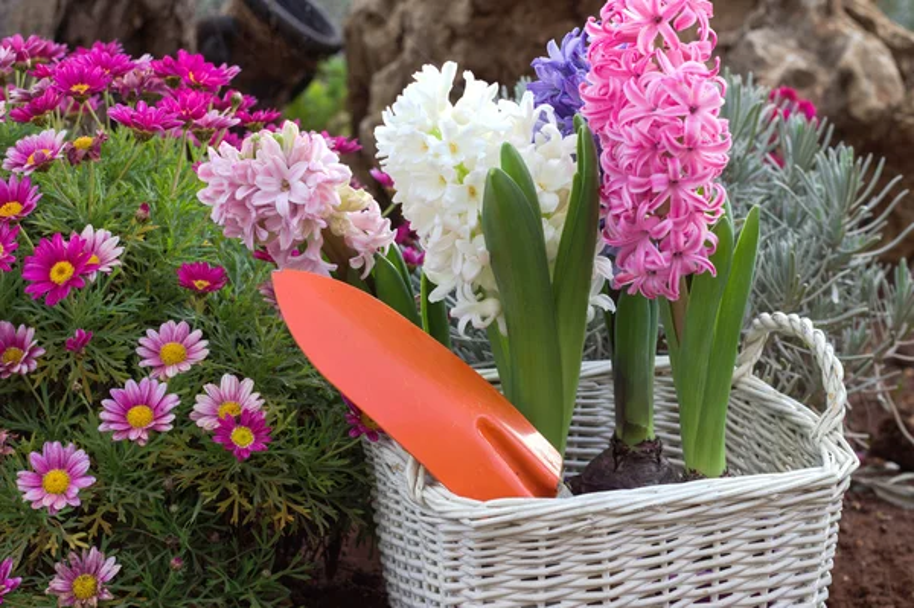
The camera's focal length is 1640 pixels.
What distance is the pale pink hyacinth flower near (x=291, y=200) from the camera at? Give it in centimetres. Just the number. 79.9
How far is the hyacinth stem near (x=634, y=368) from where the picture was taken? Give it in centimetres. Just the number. 85.9
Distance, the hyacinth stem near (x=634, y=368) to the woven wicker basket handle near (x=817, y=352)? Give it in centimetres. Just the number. 9.5
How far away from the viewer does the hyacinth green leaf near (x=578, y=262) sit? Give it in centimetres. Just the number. 80.6
